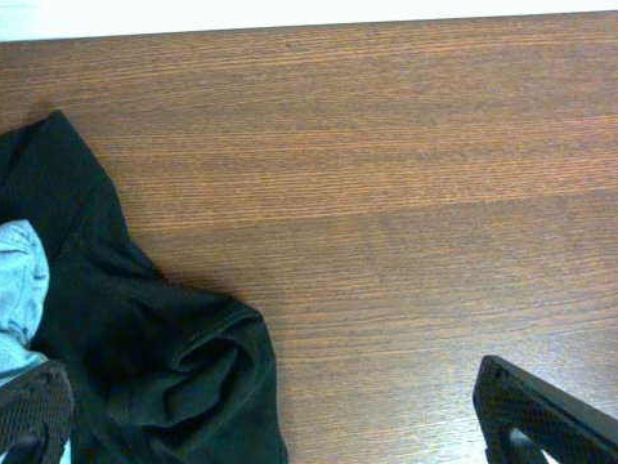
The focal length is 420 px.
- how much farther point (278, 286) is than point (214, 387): 50mm
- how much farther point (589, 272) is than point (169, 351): 84mm
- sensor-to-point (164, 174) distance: 297mm
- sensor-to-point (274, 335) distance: 298mm
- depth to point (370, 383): 304mm
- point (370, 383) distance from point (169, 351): 144mm
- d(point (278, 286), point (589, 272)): 241mm
